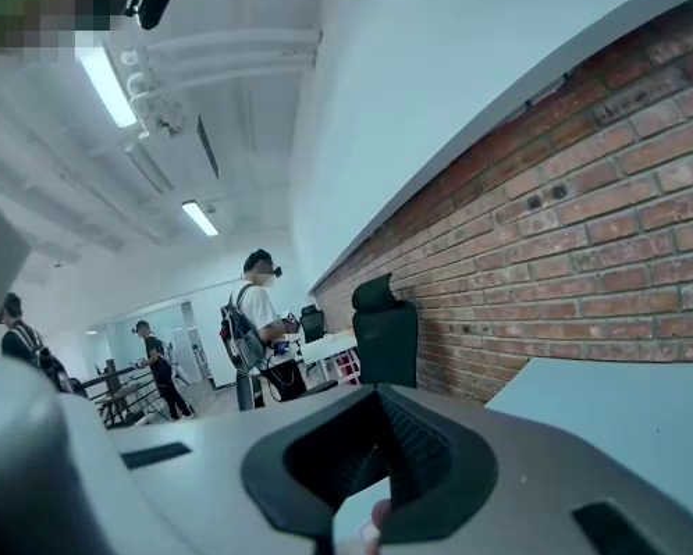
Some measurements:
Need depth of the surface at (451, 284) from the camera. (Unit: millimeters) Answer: 761
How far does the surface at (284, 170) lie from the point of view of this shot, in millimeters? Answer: 2976
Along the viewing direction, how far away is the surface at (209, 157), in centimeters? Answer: 186.1
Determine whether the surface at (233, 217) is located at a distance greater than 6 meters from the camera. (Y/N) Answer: N
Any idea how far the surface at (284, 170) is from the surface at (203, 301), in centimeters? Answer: 314.6
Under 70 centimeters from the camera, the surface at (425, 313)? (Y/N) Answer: N
